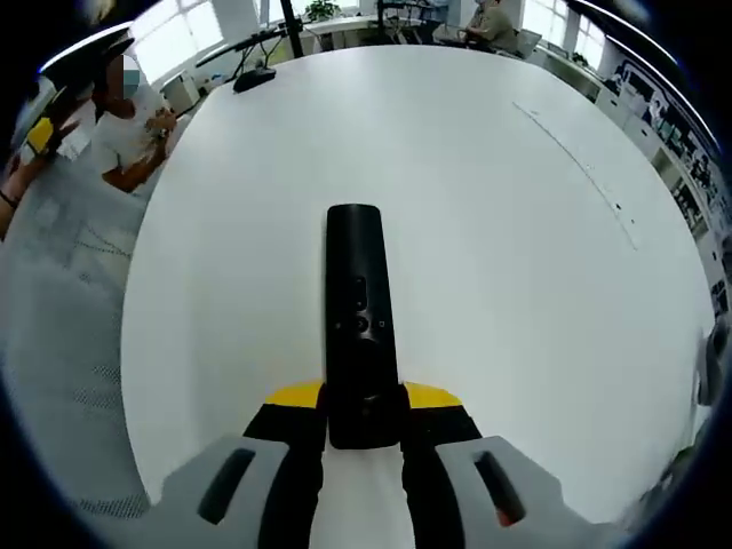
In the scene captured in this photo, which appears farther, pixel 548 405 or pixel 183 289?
pixel 183 289

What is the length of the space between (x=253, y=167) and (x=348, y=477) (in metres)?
0.285

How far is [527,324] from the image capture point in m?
0.133

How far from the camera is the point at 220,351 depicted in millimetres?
142

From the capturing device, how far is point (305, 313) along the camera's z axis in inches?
5.90

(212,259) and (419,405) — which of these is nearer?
(419,405)

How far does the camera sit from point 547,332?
5.04 inches

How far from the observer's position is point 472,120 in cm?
23.6

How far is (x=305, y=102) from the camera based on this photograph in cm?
28.5

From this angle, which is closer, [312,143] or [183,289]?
[183,289]

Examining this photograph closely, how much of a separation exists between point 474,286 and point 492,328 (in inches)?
1.21

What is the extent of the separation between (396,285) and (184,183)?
29.5 cm

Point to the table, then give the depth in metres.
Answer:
[492, 229], 0.165 metres

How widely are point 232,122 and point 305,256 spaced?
316 mm

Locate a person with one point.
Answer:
[128,120]

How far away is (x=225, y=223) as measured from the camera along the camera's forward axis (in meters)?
0.191

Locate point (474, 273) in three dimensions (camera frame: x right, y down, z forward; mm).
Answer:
(75, -1, 151)

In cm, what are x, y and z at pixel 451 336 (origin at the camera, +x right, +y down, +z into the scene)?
(5.3, 3.8, 13.6)

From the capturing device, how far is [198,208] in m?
0.206

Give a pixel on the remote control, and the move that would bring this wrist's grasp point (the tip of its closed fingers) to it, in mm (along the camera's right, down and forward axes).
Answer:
[358,326], offset (-14, -28, -3)
